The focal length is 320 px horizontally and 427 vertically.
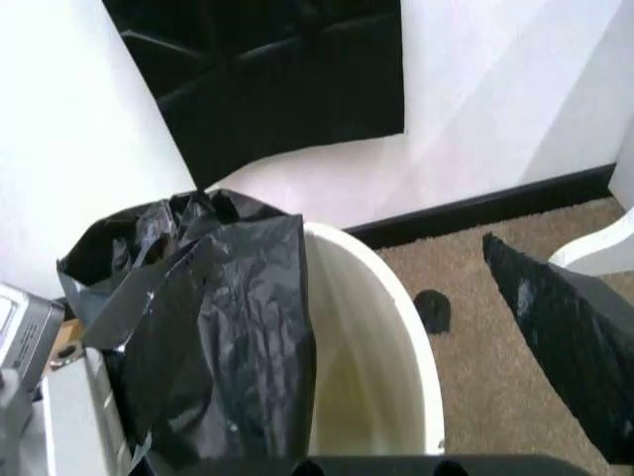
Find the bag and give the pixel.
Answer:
[223, 317]

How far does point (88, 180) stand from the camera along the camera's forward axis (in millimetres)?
503

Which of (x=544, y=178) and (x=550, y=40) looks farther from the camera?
(x=544, y=178)

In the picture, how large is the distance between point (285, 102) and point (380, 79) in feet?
0.39

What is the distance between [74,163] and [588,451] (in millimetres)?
741

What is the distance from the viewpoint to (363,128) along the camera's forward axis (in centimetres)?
42.0

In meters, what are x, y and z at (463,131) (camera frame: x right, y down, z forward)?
(0.222, -0.119, 0.464)

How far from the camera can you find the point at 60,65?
401 mm

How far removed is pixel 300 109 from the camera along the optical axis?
0.41m

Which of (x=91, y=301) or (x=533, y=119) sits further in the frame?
(x=533, y=119)

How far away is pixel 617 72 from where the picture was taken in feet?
1.38

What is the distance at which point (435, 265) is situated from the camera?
546 millimetres

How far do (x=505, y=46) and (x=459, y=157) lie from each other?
0.421 feet

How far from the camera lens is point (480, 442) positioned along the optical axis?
39.9 centimetres

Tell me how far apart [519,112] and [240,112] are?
39.0 cm

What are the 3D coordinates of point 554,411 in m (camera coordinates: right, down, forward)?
(0.305, 0.160, 0.395)

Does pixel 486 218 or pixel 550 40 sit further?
pixel 486 218

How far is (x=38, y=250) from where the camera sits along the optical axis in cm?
58.3
